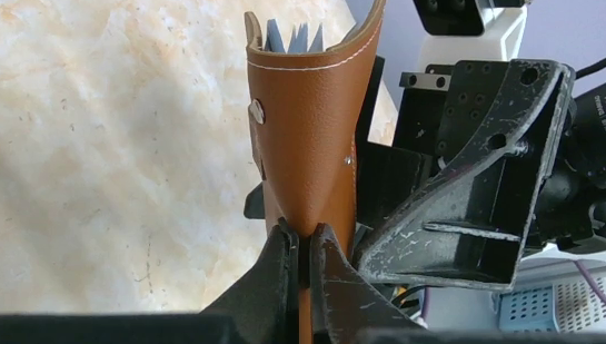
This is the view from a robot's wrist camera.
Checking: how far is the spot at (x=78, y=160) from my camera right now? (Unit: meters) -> 0.257 m
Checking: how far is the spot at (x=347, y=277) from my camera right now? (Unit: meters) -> 0.099 m
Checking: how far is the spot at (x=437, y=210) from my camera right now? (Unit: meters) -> 0.196 m
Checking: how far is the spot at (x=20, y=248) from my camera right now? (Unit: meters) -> 0.220 m
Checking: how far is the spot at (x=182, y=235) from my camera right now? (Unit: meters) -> 0.300 m
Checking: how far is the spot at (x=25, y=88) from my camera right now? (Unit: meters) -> 0.245 m
